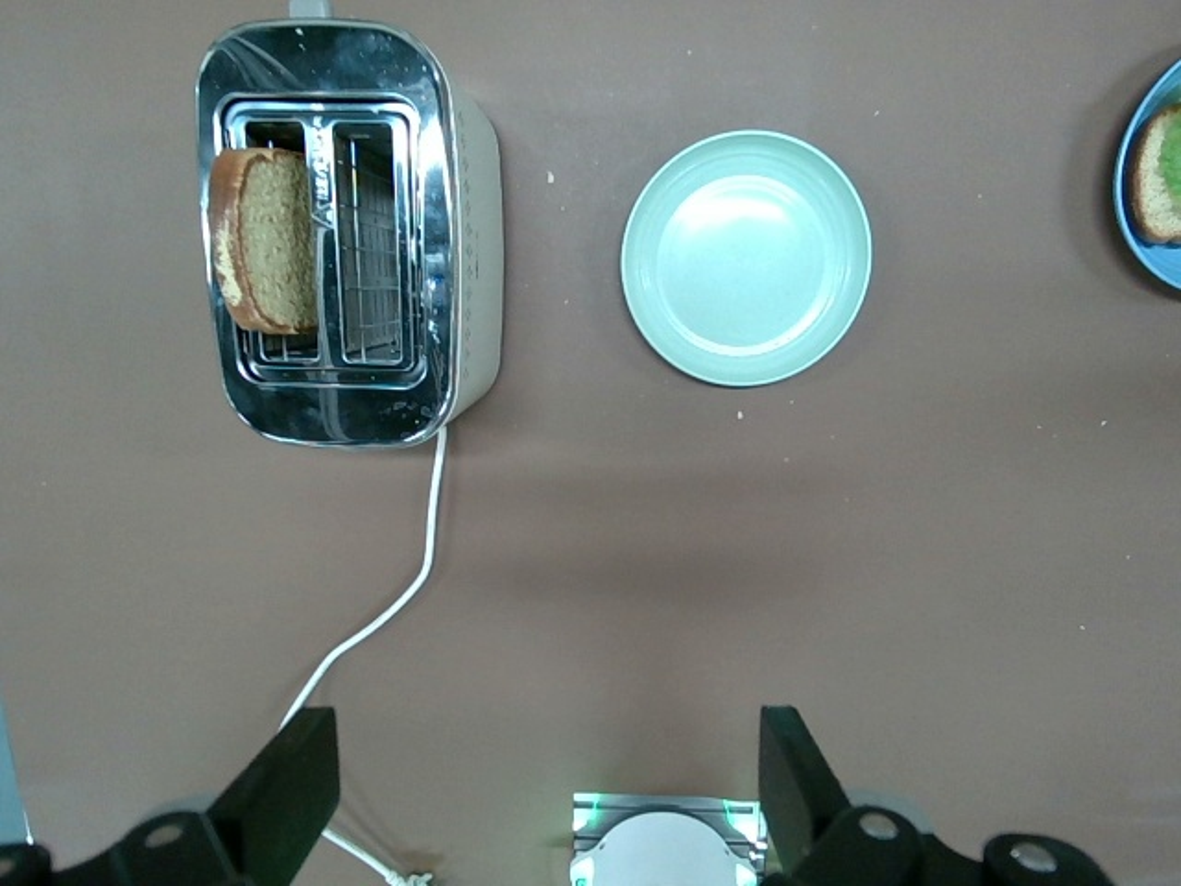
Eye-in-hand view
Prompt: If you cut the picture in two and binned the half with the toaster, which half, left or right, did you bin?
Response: Left

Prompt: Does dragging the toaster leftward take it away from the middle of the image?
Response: Yes

